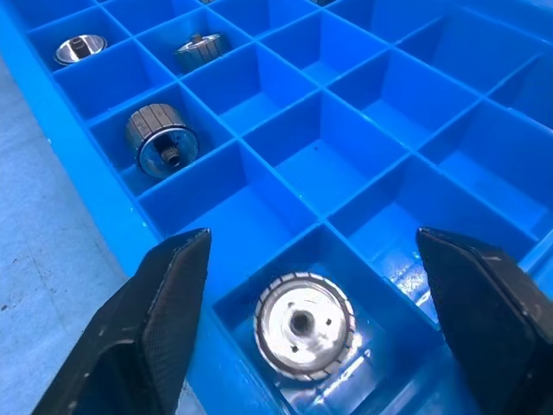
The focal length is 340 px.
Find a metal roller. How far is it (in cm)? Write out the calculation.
Position in the image: (304, 320)
Edges: (304, 272), (304, 380)
Span in the image = 380 - 272 = 108 px
Physical span ≈ 3.5 cm
Distance from the camera = focal length * physical span / span in the image = 340 * 3.5 / 108 = 11.0 cm
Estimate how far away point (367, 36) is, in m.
0.182
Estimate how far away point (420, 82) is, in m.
0.172
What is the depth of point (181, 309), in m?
0.073
